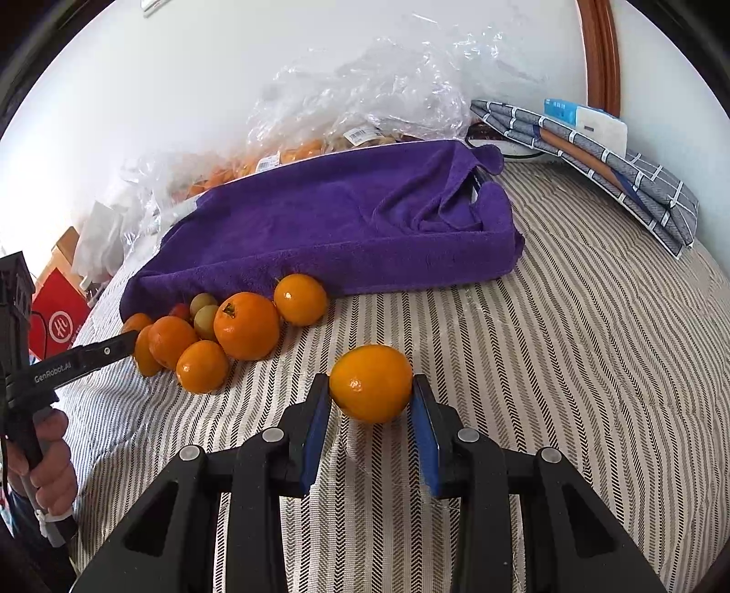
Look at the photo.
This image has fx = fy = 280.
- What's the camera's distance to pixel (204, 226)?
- 29.4cm
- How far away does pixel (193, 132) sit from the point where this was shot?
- 41.1cm
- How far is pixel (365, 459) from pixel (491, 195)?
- 18.7cm
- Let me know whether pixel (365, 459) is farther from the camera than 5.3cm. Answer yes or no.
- yes
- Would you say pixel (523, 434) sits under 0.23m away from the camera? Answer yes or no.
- yes
